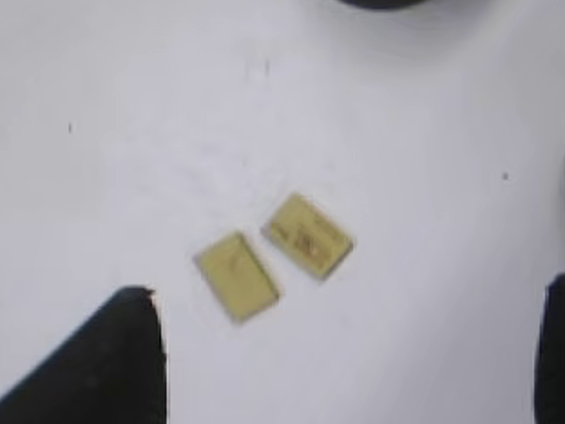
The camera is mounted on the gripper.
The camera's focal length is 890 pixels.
How far off is the surface at 531,381 from whoever took this picture? A rough figure will do.
=> 36cm
How far off is the surface at 433,314 from whoever took this picture? A rough figure will do.
=> 37cm
How far off is the surface at 475,240 from whoever took this picture? A rough figure will do.
=> 37cm
How far off is the surface at 390,187 from whoever took this picture? A rough figure will do.
=> 37cm
How far off is the surface at 341,89 from whoever took this picture? A rough figure will do.
=> 37cm
How far off is the surface at 455,35 from whoever took this picture? A rough figure will do.
=> 37cm
